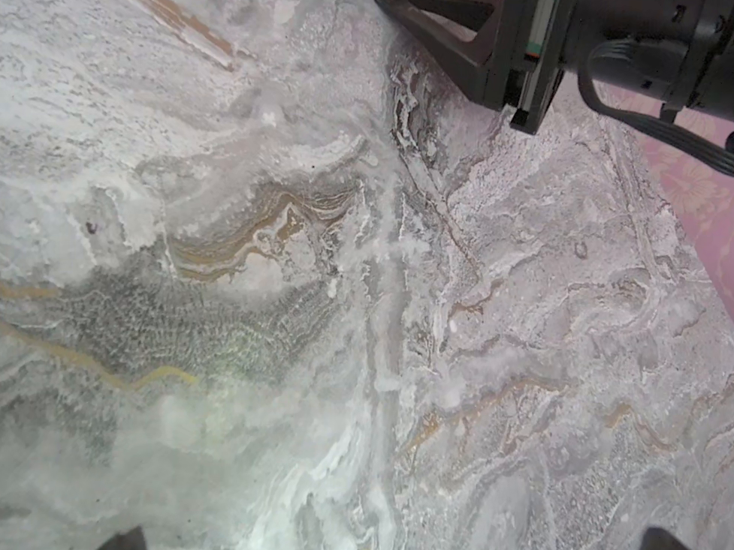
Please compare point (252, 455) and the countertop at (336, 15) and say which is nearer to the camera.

point (252, 455)

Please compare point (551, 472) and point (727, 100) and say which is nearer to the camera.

point (727, 100)

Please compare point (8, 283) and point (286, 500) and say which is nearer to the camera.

point (8, 283)

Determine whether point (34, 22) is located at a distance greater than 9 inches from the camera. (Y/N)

N

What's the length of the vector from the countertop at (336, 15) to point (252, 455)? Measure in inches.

8

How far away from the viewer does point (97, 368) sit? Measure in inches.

6

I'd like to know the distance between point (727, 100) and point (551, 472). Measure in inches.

7

